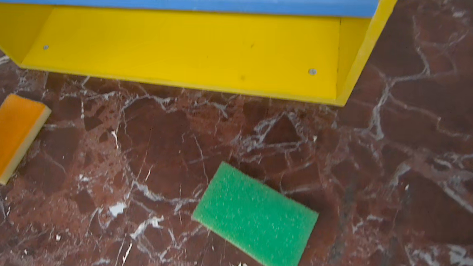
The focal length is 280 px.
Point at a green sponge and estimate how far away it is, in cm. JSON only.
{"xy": [259, 220], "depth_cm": 29.1}
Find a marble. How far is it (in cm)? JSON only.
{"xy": [453, 175], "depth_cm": 29.7}
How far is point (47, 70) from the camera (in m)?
0.466
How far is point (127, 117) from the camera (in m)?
0.400
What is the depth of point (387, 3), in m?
0.224
